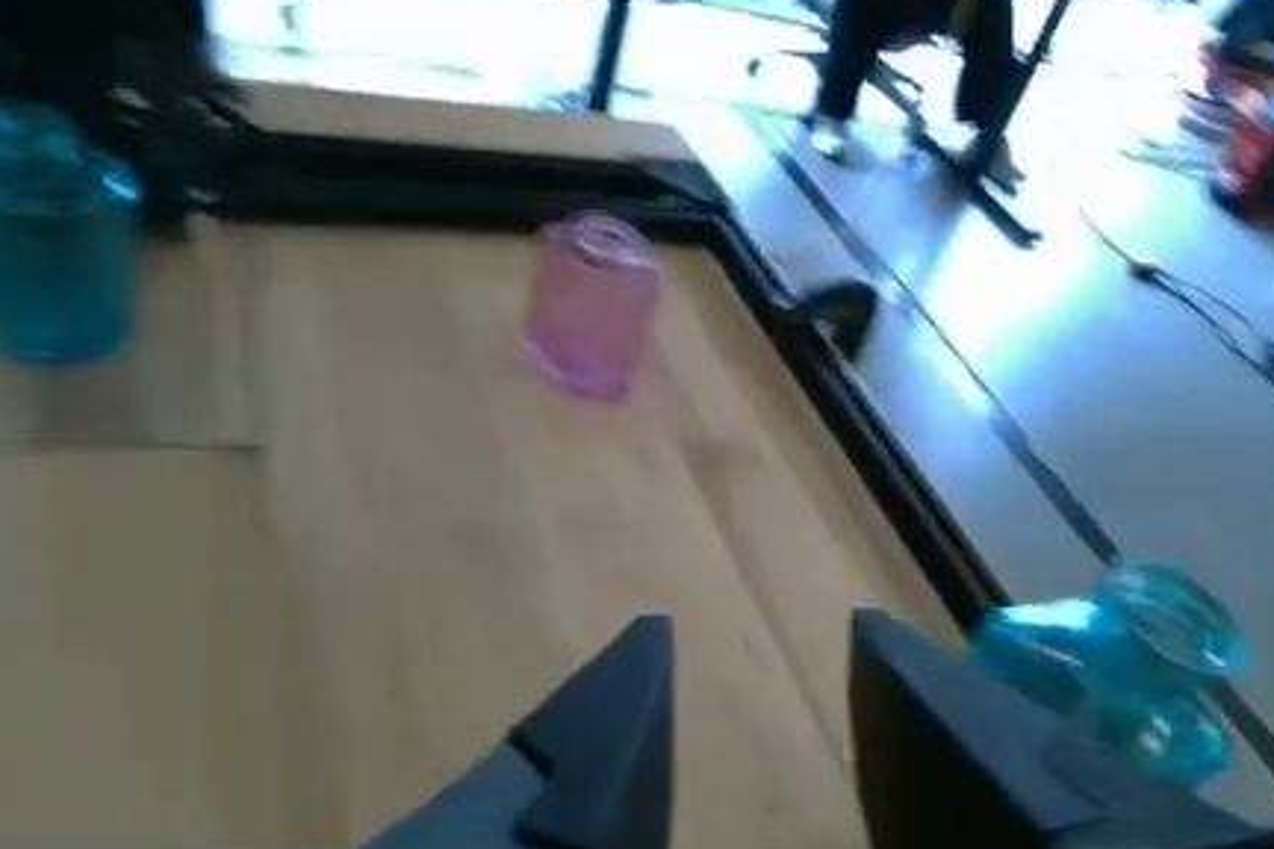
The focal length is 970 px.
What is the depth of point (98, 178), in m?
0.385
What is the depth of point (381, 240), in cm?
55.3
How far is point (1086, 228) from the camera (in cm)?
330.1
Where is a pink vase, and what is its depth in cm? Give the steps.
Position in the image: (600, 272)
Opposite edges: (576, 392), (610, 215)
Size in pixels = sqrt((610 - 576)^2 + (392 - 215)^2) = 180 px
Actual size: about 9.0 cm
Distance from the camera = focal length * actual size / size in pixels = 970 * 9.0 / 180 = 48.5 cm
